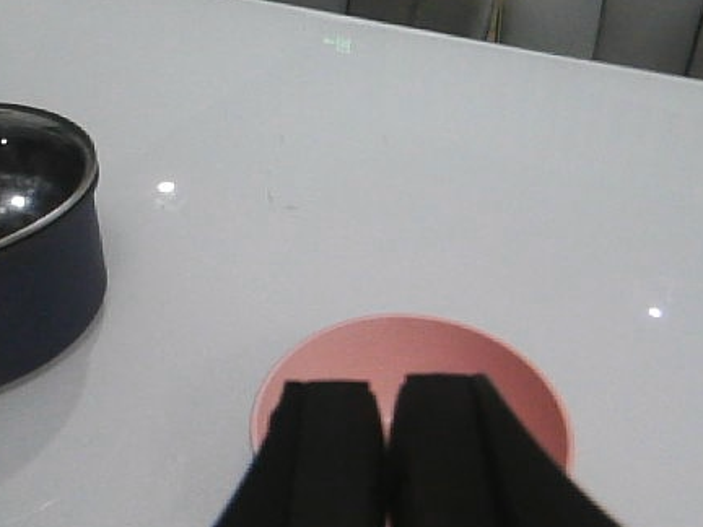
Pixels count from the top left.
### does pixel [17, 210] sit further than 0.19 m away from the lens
Yes

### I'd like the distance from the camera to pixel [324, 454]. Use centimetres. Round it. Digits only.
9

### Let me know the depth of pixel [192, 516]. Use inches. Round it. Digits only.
15

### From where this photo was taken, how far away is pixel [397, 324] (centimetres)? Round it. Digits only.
39

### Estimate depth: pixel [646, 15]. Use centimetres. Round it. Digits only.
104

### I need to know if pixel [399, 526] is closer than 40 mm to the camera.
No

